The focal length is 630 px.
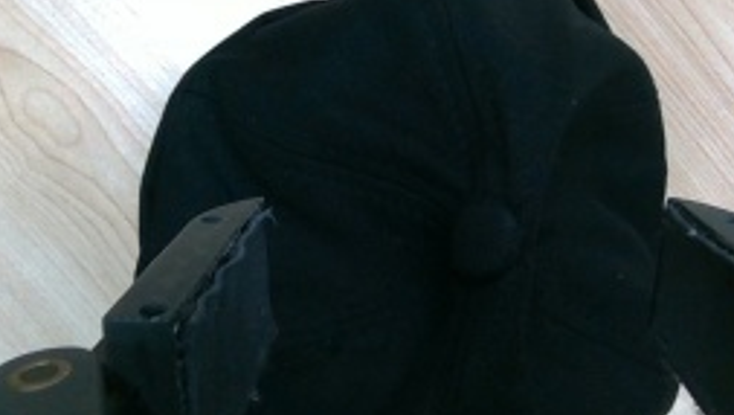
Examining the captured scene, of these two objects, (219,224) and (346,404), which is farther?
(346,404)

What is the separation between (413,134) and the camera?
146 mm

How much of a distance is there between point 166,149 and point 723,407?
153mm

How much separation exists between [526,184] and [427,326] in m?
0.039

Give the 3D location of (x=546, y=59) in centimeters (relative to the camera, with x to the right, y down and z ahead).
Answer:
(4.3, -3.5, 14.7)

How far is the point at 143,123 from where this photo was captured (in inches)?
9.12

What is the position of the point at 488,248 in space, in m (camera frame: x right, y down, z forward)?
(0.025, 0.008, 0.128)

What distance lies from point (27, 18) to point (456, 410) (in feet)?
0.669

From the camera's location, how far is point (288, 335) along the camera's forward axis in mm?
143

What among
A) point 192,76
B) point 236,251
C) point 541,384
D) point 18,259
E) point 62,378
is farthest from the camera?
point 18,259

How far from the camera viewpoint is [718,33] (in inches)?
10.00

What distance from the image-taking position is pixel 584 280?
14.7 cm

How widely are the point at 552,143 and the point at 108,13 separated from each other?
177 millimetres

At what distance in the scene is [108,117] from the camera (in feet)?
0.759

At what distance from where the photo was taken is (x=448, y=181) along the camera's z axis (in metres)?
0.141

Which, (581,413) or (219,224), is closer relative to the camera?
(219,224)

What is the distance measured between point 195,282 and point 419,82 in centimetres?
8.8

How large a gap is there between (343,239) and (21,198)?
13.6 cm

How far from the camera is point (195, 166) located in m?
0.176

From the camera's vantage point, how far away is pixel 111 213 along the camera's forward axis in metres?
0.227

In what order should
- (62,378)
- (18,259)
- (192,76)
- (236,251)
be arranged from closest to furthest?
(62,378) → (236,251) → (192,76) → (18,259)

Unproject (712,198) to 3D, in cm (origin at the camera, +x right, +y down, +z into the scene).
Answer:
(14.1, -0.4, 24.6)
